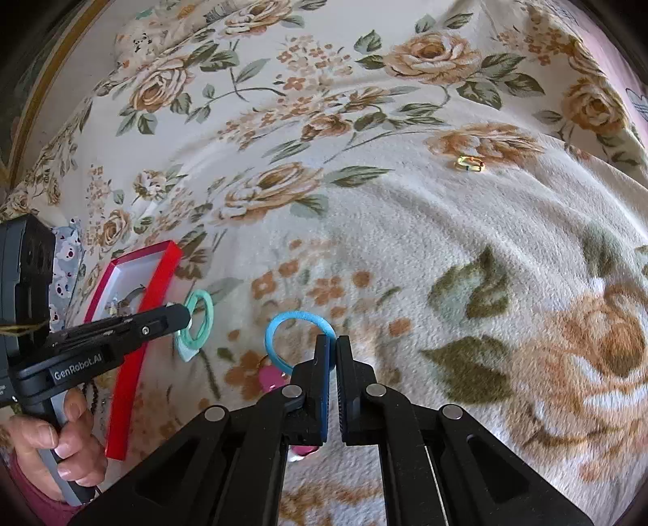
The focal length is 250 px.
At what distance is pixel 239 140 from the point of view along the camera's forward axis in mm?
416

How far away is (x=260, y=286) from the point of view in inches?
7.89

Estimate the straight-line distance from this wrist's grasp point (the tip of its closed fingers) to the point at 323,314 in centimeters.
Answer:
3.7

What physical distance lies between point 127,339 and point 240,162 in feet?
1.145

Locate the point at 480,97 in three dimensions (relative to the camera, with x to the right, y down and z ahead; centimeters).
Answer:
(24.9, -29.5, 27.2)

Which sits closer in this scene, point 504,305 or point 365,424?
point 365,424

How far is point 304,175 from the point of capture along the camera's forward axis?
0.270 metres

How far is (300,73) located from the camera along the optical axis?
348 mm

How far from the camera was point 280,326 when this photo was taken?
17.3 cm

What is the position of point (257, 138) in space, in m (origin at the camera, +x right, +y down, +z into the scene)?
(-0.130, -0.256, 0.395)

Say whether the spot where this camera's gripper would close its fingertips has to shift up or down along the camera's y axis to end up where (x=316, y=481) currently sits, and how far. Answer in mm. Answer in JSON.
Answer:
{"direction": "down", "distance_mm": 68}

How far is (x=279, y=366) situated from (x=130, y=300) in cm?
29.2

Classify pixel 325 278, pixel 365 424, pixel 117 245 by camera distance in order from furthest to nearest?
1. pixel 117 245
2. pixel 325 278
3. pixel 365 424

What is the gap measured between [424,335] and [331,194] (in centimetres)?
16.0

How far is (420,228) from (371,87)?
354mm

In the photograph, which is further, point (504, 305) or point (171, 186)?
point (171, 186)

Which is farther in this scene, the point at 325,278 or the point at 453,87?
the point at 453,87

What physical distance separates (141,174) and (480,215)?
64.4cm

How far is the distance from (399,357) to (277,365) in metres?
0.067

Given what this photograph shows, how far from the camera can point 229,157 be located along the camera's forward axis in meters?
0.404

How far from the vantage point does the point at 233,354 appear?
17.3 centimetres

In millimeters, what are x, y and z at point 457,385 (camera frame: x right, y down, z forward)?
(66, 55, 106)

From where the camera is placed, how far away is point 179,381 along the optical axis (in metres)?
0.171

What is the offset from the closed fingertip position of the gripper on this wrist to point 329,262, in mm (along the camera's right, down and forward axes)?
(-1, -48, 58)

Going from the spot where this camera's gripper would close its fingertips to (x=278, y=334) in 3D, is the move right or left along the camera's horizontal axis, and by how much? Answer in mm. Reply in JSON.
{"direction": "left", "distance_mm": 36}

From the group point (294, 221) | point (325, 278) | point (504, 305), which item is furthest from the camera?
point (294, 221)

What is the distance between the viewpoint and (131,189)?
438 millimetres
